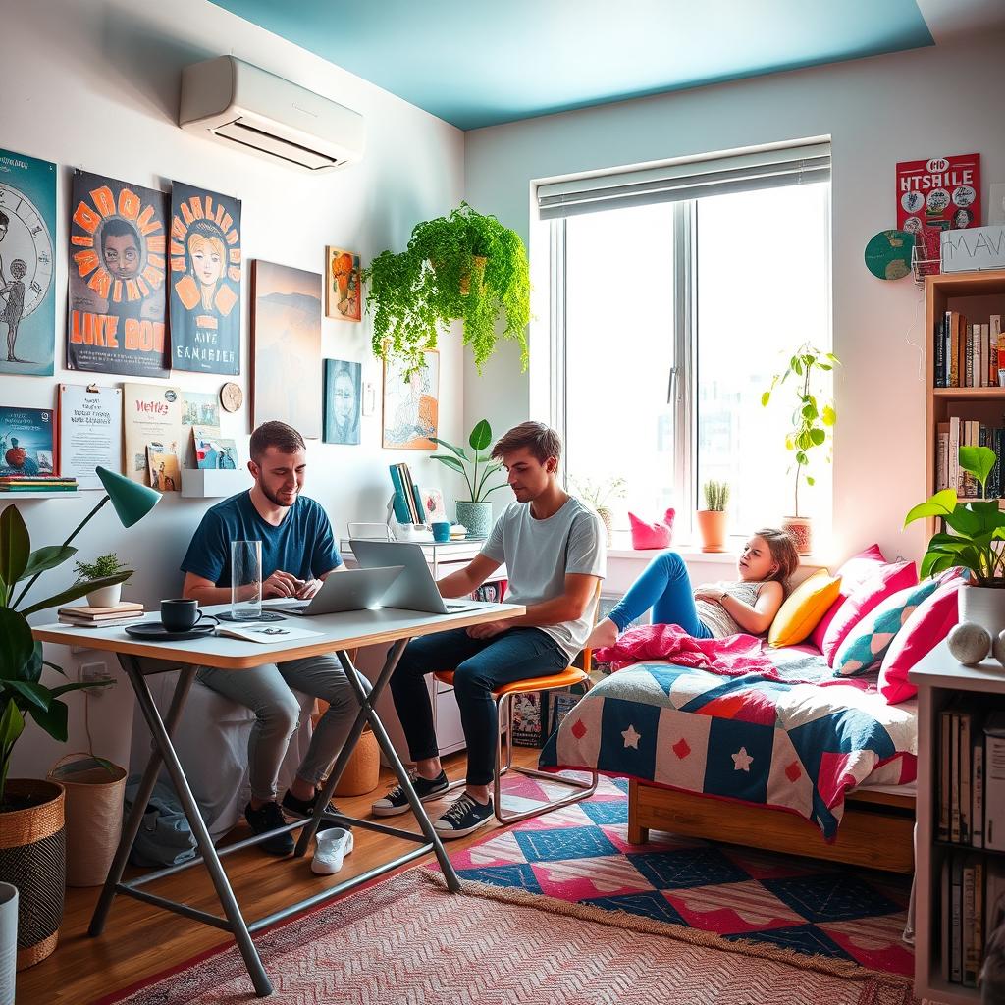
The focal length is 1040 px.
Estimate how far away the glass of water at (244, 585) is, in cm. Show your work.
Opposite edges: (246, 540), (246, 620)
Actual size ≈ 18.4 cm
Size in the image = 620 − 540 = 80 px
Depth = focal length × actual size / size in the image = 1040 × 18.4 / 80 = 239.2 cm
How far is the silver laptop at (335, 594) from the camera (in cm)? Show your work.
Opposite edges: (267, 602), (392, 587)
Actual size ≈ 30.5 cm
Size in the image = √((392 − 267)² + (602 − 587)²) = 126 px
Depth = focal length × actual size / size in the image = 1040 × 30.5 / 126 = 251.7 cm
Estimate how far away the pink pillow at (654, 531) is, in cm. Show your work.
Opposite edges: (627, 515), (675, 515)
Actual size ≈ 19.9 cm
Size in the image = 675 − 627 = 48 px
Depth = focal length × actual size / size in the image = 1040 × 19.9 / 48 = 431.2 cm
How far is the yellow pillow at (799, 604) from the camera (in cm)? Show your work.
Opposite edges: (827, 570), (771, 647)
Actual size ≈ 32.5 cm
Size in the image = √((827 − 771)² + (647 − 570)²) = 95 px
Depth = focal length × actual size / size in the image = 1040 × 32.5 / 95 = 355.8 cm
